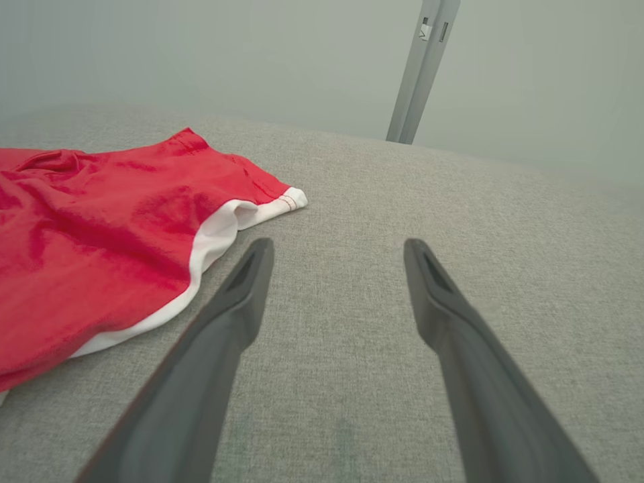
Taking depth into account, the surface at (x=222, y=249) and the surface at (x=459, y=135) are 0.74 m apart.
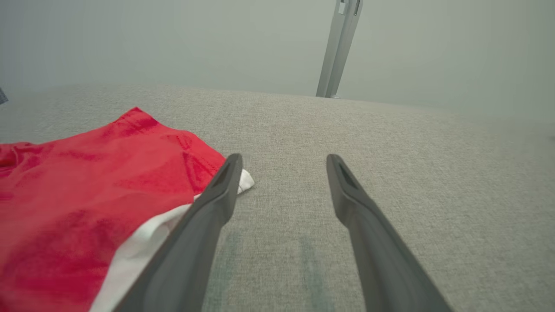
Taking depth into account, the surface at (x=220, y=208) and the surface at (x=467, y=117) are 0.42 m apart.
